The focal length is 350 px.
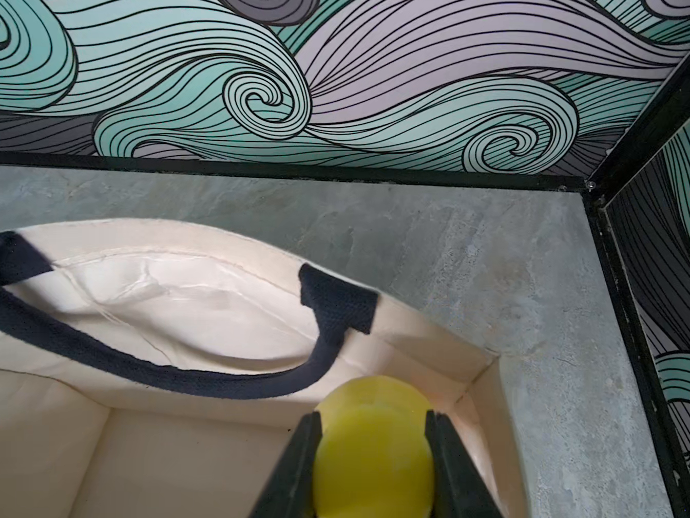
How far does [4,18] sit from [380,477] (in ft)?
1.913

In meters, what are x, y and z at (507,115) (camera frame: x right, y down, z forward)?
(0.208, -0.170, 0.417)

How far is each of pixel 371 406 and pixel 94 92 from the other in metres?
0.563

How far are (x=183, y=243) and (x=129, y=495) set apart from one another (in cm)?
27.7

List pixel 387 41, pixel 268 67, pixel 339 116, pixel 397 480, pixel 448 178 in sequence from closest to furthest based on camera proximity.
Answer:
1. pixel 397 480
2. pixel 387 41
3. pixel 268 67
4. pixel 339 116
5. pixel 448 178

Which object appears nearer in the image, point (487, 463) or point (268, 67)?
point (487, 463)

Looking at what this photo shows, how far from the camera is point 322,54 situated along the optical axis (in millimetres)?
386

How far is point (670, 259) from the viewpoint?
37.5 centimetres

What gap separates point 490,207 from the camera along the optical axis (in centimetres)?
46.0

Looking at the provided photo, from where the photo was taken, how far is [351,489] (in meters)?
0.079

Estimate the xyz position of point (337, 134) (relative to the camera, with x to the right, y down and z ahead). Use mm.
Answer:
(-9, -163, 478)

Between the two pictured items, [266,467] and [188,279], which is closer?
[188,279]

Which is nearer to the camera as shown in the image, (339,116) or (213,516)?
(213,516)

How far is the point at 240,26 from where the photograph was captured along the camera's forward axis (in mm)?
372

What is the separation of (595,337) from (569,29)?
1.021 feet

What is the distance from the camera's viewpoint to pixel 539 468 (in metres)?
0.327

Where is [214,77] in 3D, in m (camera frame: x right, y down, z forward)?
(-0.158, -0.210, 0.427)

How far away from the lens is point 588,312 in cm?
38.9

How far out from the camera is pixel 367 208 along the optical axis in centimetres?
46.7

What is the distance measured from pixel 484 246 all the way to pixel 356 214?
0.172m

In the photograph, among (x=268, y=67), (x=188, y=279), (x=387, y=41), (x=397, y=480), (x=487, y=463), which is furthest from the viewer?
(x=268, y=67)

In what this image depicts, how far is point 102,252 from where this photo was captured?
0.579 ft

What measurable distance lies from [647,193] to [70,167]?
78.3 centimetres
